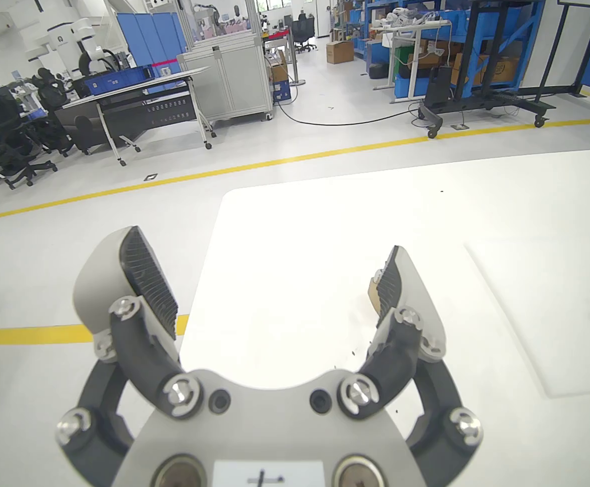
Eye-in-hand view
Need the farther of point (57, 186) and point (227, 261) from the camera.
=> Of the pair point (57, 186) and point (227, 261), the one farther out is point (57, 186).
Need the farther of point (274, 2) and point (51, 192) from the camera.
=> Of the pair point (274, 2) and point (51, 192), the one farther out is point (274, 2).
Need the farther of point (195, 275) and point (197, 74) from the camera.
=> Of the pair point (195, 275) and point (197, 74), the one farther out is point (197, 74).
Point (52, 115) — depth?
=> From where the picture was taken, point (52, 115) is about 8.4 feet away.
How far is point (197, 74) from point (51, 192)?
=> Taking depth into account, point (197, 74) and point (51, 192) are 6.7 feet apart.
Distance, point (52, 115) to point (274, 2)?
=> The vector from point (52, 115) to point (274, 2) has a length of 18.7 feet.
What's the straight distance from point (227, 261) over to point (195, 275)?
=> Taking depth into account, point (227, 261) and point (195, 275) are 3.2 feet apart.
